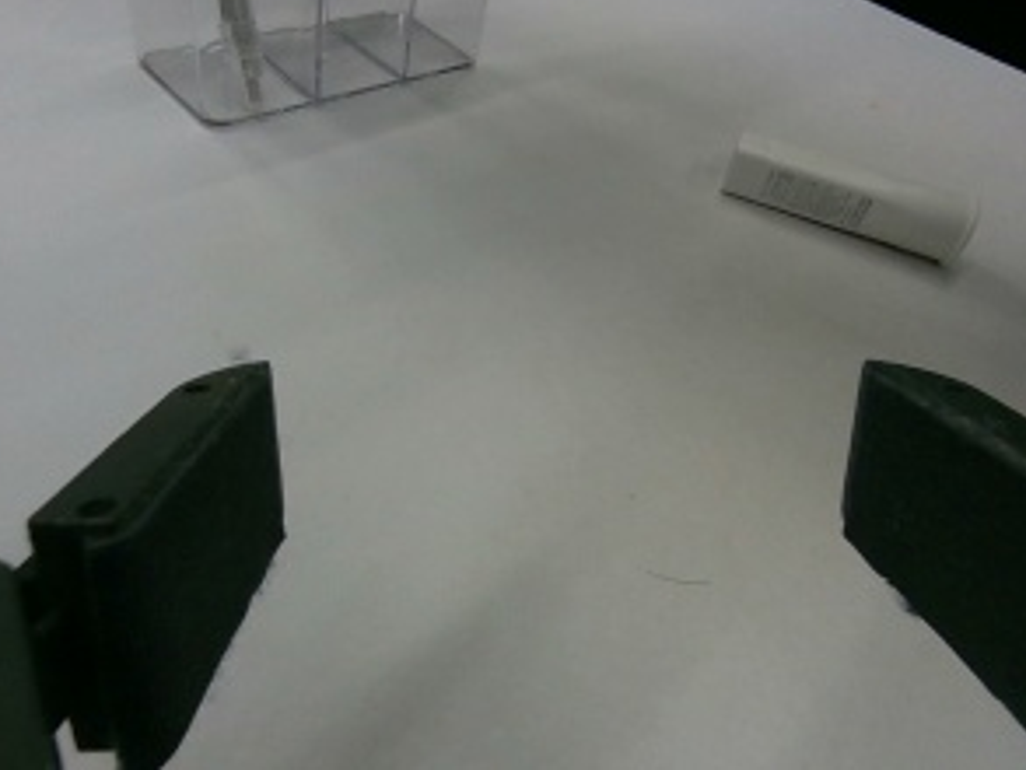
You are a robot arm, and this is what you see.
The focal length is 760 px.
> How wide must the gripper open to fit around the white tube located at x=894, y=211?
2.1cm
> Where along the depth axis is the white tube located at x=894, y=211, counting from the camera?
27.6cm
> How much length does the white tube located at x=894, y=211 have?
8.8cm
